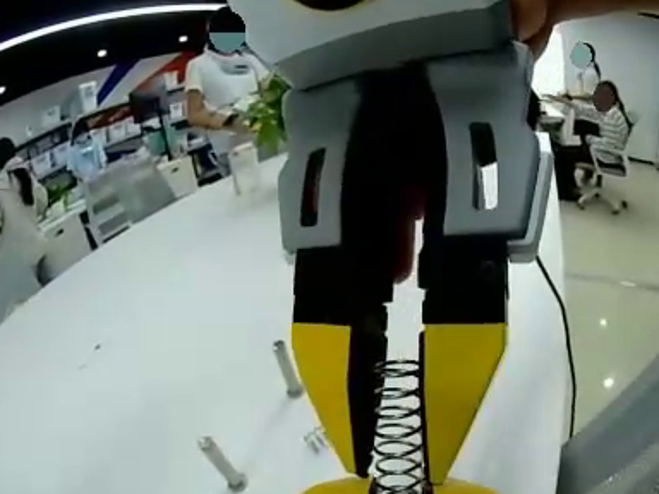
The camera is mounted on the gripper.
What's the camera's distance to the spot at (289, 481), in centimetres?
22.8 cm
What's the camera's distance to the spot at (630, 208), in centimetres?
249.7 cm
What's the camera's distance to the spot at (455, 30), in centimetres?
8.5 cm
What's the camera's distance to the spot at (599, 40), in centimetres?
346.5 cm
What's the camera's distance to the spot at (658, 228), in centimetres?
207.2 cm
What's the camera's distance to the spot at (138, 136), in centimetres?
467.8 cm
